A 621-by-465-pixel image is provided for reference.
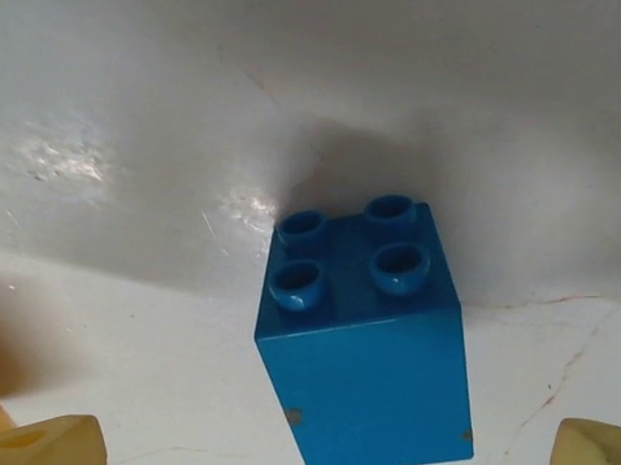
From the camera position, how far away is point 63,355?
0.124 m

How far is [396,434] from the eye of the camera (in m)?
0.093

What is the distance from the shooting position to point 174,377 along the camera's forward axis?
5.00 inches

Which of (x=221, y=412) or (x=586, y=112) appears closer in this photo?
(x=586, y=112)

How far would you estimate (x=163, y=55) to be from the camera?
0.086 meters

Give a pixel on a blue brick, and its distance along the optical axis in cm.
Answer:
[365,339], 7.9 cm

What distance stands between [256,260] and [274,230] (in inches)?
0.41

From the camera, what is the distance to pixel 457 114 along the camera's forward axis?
0.293 feet

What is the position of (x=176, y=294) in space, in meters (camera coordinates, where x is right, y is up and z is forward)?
(-0.030, -0.014, 0.113)

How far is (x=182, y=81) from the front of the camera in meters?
0.088

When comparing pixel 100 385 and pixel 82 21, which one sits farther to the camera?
pixel 100 385

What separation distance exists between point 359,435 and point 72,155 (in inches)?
2.93

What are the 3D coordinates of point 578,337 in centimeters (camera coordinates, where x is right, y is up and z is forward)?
(6.3, -2.4, 11.6)

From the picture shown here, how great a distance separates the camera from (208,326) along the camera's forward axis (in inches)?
4.63

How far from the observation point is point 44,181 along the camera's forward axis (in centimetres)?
9.9

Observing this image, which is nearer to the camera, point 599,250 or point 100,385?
point 599,250

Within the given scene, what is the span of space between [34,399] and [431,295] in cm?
11.2

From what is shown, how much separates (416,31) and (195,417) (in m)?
0.108
